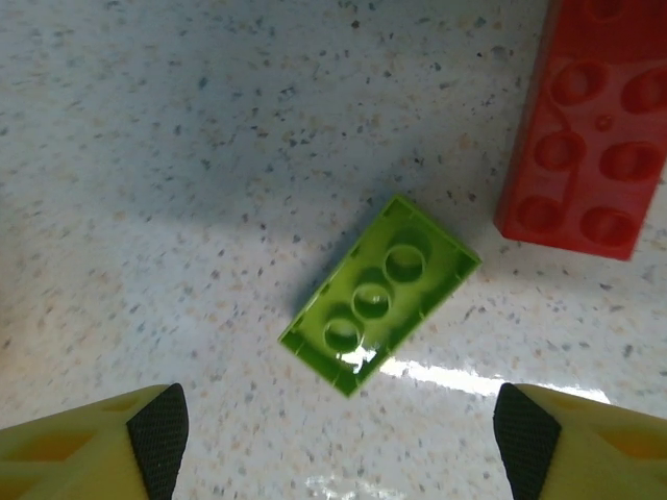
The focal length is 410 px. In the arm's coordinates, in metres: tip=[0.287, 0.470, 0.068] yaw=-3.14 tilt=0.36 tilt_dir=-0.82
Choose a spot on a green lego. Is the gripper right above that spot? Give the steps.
Green lego: pixel (403, 266)
Going straight down, the gripper lands at: (372, 335)
Error right in the picture ≈ 0.009 m
Error up in the picture ≈ 0.024 m
Picture right, in the arm's axes = (cos(yaw), sin(yaw)) = (cos(-3.14), sin(-3.14)) = (-1.000, -0.002)
Picture up, in the arm's axes = (-sin(yaw), cos(yaw)) = (0.002, -1.000)
Move = error right · picture right + error up · picture up = 0.009 · (-1.000, -0.002) + 0.024 · (0.002, -1.000) = (-0.009, -0.024) m
Goal = tip + move = (0.287, 0.470) + (-0.009, -0.024) = (0.278, 0.446) m
Distance to move = √((-0.009)² + (-0.024)²) = 0.026 m
Lined up (within 0.02 m)? 0.026 ≥ 0.02, so no
